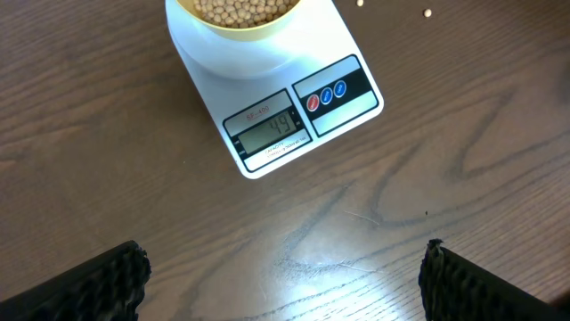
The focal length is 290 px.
Question: Say how far the spot at <89, 179> is from the spot at <476, 257>.
[A] 23 cm [B] 39 cm
Answer: B

Question: Estimate how far the white scale at pixel <343, 53> lies from the spot at <245, 142> in the physical scene.
[A] 12 cm [B] 25 cm [C] 52 cm [D] 6 cm
Answer: A

Question: Looking at this photo, what's the depth of the spot at <449, 24>?
[A] 30 cm [B] 14 cm [C] 7 cm
Answer: A

Question: Tell me the distance from the viewpoint to the spot at <89, 179>.
[A] 17 cm [B] 28 cm
Answer: B

